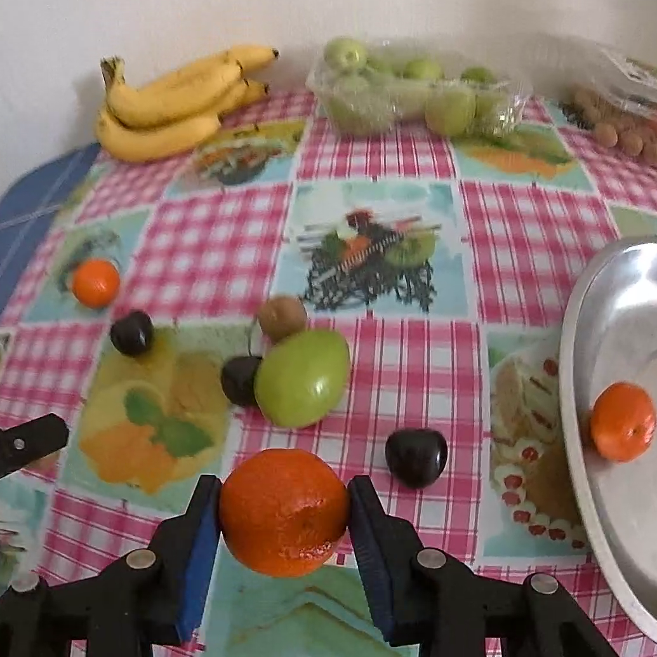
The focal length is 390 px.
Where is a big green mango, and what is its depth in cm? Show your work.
Location: (302, 379)
Edge pixels: (258, 404), (350, 354)
Span in pixels = sqrt((350 - 258)**2 + (404 - 354)**2) = 105 px
True span ~ 4.9 cm
Distance = focal length * true span / span in pixels = 390 * 4.9 / 105 = 18.2 cm
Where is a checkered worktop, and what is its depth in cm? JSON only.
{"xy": [207, 236], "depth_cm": 27.9}
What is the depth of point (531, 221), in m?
0.210
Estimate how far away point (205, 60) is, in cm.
31.9
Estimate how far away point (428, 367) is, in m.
0.193
